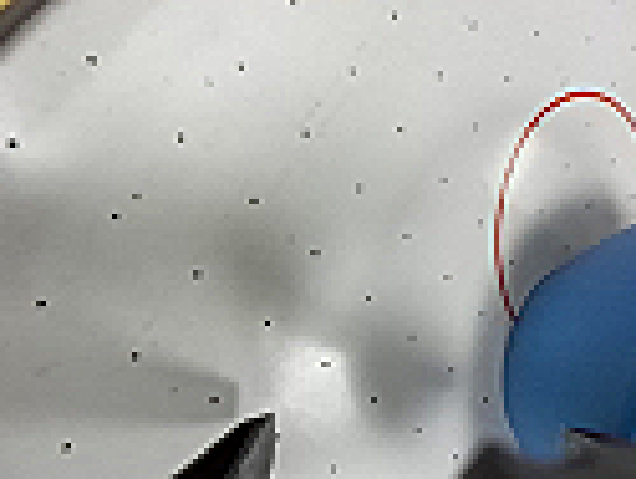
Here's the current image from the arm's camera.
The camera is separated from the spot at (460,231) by 16.7 cm.
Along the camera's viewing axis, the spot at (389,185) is 15.0 cm out.
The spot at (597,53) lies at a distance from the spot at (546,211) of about 7.6 cm.
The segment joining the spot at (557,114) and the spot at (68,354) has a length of 19.2 cm.
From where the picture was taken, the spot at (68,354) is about 11.2 cm away.
